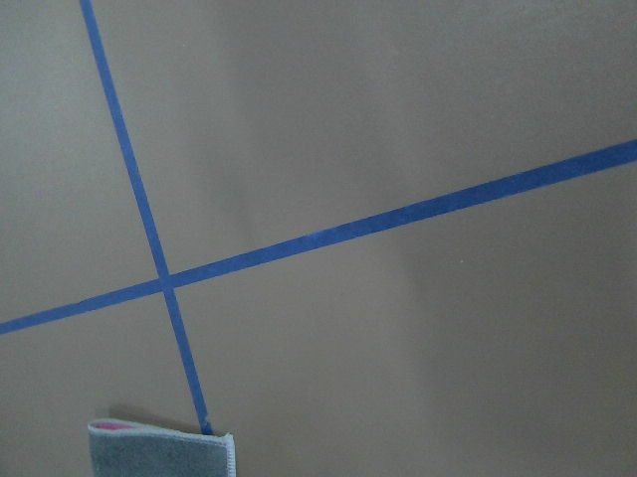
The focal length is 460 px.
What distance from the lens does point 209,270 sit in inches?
12.64

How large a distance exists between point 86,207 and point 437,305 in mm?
275

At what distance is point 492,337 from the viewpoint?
25.5 centimetres

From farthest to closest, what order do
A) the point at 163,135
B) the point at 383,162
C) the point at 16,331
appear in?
the point at 16,331 > the point at 163,135 > the point at 383,162

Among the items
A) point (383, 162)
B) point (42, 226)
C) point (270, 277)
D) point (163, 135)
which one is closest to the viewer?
point (383, 162)

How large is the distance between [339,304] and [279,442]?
0.359ft

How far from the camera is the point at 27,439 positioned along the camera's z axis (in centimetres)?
41.5

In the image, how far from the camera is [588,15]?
0.22 meters

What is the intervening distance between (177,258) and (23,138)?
0.18 metres

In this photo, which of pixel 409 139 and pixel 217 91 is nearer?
pixel 409 139

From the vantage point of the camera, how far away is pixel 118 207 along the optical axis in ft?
1.14

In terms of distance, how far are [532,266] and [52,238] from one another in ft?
1.18

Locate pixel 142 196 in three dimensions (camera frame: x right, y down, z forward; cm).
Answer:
(-12.9, -3.0, 33.7)

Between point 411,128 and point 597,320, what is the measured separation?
0.14 m

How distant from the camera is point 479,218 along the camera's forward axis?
0.25 m

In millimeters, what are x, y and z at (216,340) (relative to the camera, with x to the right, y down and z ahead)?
(-72, 73, 325)

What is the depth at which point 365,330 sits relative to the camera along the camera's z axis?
28.2 cm

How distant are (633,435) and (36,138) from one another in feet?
1.49

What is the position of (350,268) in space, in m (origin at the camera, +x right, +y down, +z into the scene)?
(0.020, 0.020, 0.282)

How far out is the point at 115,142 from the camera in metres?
0.34

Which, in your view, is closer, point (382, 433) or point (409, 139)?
point (409, 139)

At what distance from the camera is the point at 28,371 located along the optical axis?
0.41m

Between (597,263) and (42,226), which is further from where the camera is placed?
(42,226)
